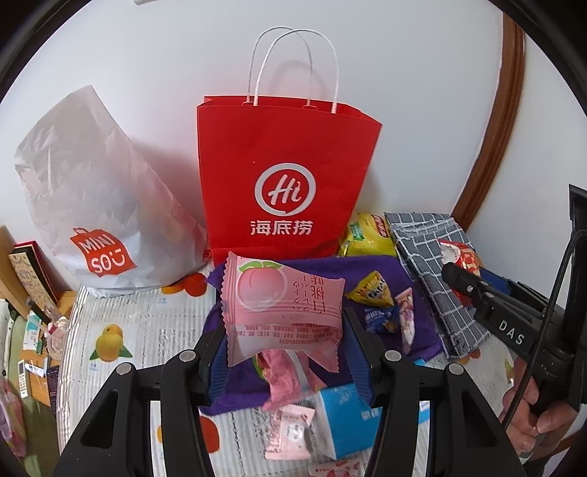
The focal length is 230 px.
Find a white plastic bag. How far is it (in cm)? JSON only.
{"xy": [105, 214], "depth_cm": 18.9}
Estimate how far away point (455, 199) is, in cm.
53.7
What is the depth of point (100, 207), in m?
0.180
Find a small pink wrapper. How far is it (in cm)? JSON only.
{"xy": [276, 305], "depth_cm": 9.4}
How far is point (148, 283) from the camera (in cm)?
30.6
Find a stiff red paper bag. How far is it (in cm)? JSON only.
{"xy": [284, 166], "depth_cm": 27.1}
